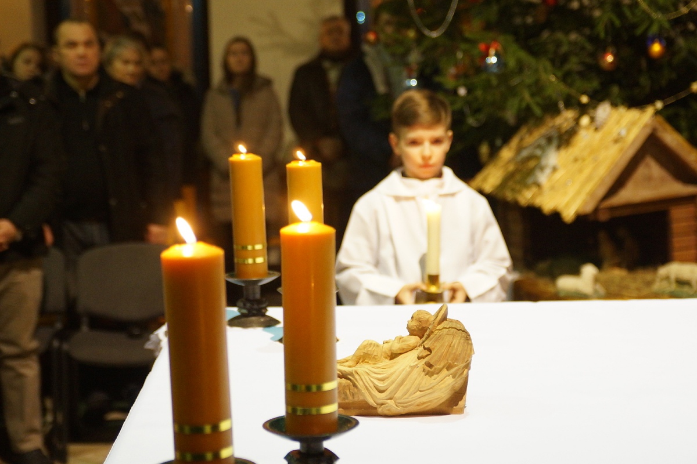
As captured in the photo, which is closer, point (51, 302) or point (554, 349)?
point (554, 349)

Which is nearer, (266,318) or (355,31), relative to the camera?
(266,318)

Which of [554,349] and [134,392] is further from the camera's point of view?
[134,392]

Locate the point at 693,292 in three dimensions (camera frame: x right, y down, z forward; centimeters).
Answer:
(147, 26, 362)

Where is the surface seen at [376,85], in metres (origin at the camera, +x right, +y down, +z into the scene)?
(0.16, -0.86, 4.95)

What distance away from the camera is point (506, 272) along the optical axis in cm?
313

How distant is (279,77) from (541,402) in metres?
6.16

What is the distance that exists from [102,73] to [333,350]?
4087 mm

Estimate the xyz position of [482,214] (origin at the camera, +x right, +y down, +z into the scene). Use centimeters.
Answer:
(52, -7, 330)

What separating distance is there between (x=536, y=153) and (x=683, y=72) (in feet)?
3.12

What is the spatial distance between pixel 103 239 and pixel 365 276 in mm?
2118

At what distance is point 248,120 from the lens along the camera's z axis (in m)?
6.04

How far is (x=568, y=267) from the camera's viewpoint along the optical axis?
428cm

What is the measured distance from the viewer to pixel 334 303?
109cm

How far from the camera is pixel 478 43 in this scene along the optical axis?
13.7 ft

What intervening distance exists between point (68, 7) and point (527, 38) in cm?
486

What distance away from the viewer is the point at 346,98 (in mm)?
5043

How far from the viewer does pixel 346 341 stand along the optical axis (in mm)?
1995

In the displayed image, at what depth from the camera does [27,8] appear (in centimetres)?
754

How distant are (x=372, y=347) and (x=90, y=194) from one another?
10.9ft

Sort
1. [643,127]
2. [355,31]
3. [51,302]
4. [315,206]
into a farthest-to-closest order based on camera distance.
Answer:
[355,31], [51,302], [643,127], [315,206]

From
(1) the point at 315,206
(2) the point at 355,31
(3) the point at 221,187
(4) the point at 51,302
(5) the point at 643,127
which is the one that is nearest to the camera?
(1) the point at 315,206

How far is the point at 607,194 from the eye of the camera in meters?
3.79
